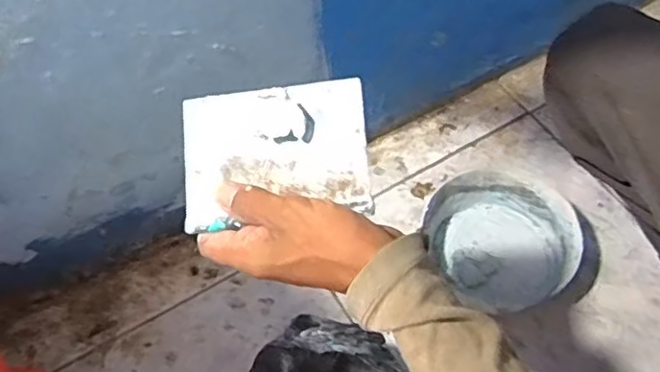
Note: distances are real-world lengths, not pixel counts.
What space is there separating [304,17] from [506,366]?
0.453m

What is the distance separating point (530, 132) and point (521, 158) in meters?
0.054

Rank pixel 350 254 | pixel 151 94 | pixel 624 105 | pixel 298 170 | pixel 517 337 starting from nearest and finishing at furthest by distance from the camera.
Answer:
pixel 350 254 < pixel 298 170 < pixel 624 105 < pixel 151 94 < pixel 517 337

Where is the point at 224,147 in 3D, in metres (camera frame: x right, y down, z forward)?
(-0.068, -0.025, 0.403)

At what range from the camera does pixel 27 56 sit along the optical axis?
53.0cm

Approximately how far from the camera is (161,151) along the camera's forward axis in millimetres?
703

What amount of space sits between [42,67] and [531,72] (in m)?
0.705

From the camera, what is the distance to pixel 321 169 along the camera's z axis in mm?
390

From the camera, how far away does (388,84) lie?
83.5 centimetres

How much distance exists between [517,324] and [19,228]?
1.933 ft

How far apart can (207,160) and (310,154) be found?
0.224ft

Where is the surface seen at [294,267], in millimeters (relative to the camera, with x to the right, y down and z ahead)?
(-21, 46, 353)

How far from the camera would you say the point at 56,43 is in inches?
21.09

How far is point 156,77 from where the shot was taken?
618 mm

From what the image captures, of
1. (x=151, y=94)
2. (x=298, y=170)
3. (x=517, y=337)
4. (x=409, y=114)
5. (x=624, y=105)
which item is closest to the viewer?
(x=298, y=170)

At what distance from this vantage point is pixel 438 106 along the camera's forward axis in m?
0.945

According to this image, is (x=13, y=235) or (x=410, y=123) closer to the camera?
(x=13, y=235)

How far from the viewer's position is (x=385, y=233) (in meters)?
0.354

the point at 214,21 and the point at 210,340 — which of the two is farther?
the point at 210,340

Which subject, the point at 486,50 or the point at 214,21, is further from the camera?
the point at 486,50

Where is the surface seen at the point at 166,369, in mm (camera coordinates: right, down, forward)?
(-197, 221, 743)

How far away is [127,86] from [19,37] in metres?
0.114

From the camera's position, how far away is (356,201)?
38.3 centimetres
